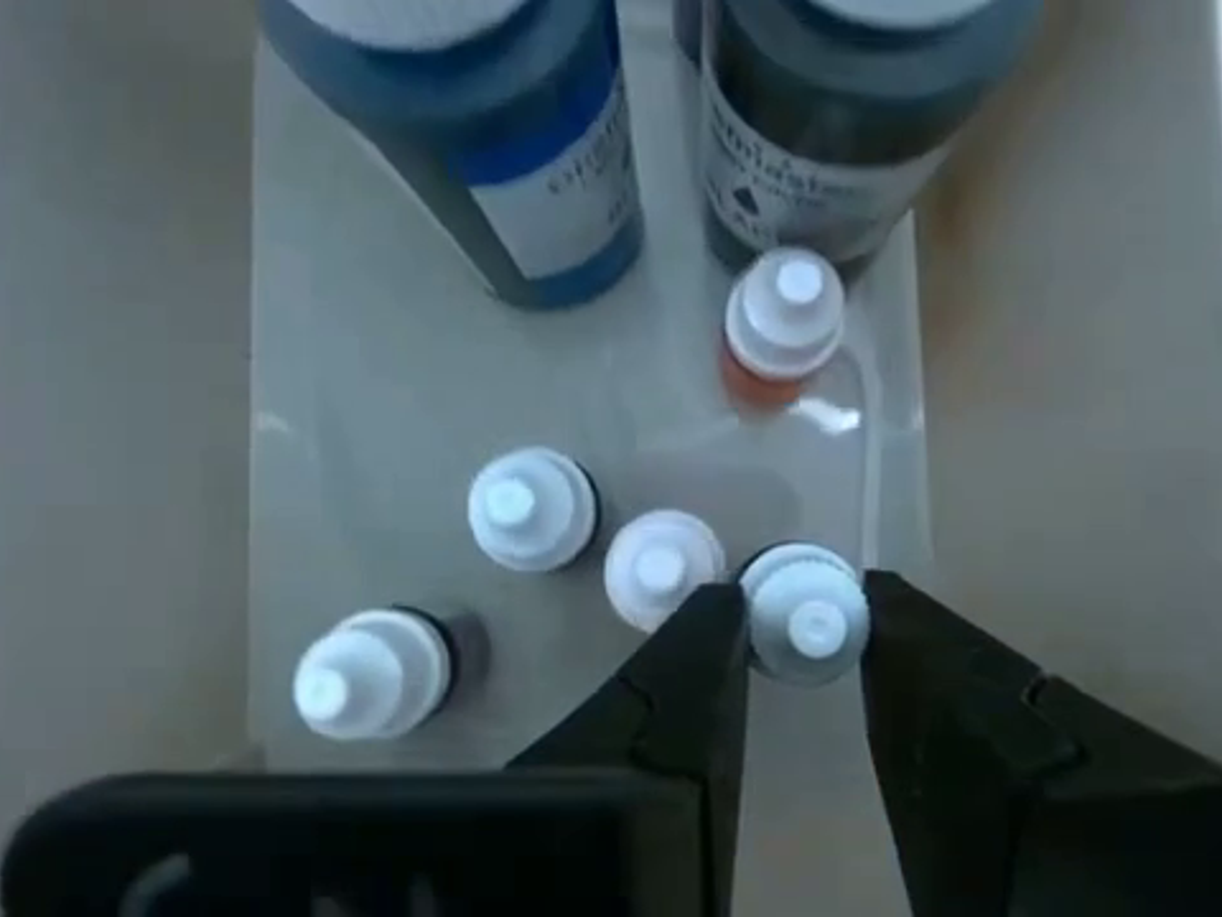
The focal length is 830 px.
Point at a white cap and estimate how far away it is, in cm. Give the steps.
Location: (533, 505)
Endpoints: (469, 510), (596, 510)
Size in pixels = 596 − 469 = 127 px
True size ≈ 2.0 cm
Distance from the camera = focal length × true size ÷ size in pixels = 830 × 2.0 ÷ 127 = 13.1 cm
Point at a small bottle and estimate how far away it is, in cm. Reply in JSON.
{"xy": [787, 301], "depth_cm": 10.8}
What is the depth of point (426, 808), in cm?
3.5
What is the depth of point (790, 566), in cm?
9.5
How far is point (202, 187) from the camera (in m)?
0.14
